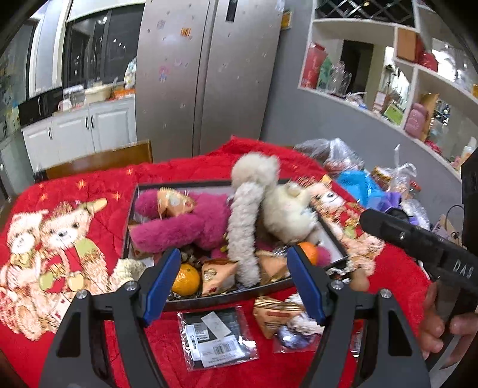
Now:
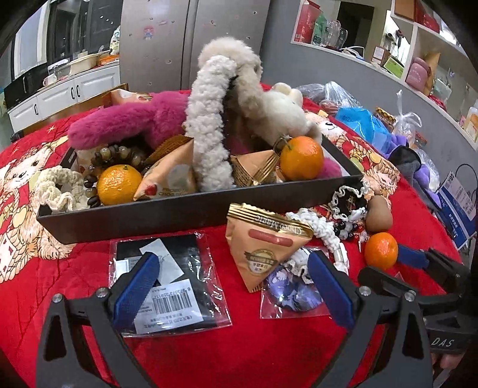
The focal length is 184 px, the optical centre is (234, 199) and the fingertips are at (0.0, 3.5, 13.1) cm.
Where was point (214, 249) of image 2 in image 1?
[247, 316]
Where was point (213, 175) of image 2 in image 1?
[247, 275]
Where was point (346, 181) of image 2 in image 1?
[335, 263]
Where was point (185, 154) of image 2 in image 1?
[233, 270]
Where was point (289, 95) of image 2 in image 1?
[298, 197]
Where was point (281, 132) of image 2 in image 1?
[292, 238]
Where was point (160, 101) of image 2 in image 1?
[207, 215]
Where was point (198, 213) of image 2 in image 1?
[238, 298]
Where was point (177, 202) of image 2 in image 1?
[228, 295]
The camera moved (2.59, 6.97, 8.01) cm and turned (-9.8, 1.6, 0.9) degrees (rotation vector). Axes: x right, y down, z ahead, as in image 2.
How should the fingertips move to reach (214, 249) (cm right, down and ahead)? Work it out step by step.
In image 1: (247, 316)
Lens distortion: too large to triangulate
Depth by eye ≈ 13.1 cm
Right of the camera = (x - centre x) * depth / focal length = (214 - 234) * 13.1 / 184 = -1.4 cm
Down from the camera = (y - centre y) * depth / focal length = (249 - 199) * 13.1 / 184 = 3.6 cm
From the fingertips = (right, down, depth) - fingertips = (-1.4, 3.6, 13.1) - (0.0, 3.5, 13.1) = (-1.4, 0.1, 0.0) cm
Between the fingers? yes
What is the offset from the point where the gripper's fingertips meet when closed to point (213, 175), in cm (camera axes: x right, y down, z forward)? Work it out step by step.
In image 1: (247, 275)
Lens distortion: too large to triangulate
Depth by eye ≈ 12.9 cm
Right of the camera = (x - centre x) * depth / focal length = (213 - 234) * 12.9 / 184 = -1.5 cm
Down from the camera = (y - centre y) * depth / focal length = (175 - 199) * 12.9 / 184 = -1.7 cm
From the fingertips = (right, down, depth) - fingertips = (-1.5, -1.7, 12.9) - (0.0, 3.5, 13.1) = (-1.5, -5.2, -0.2) cm
Between the fingers? no
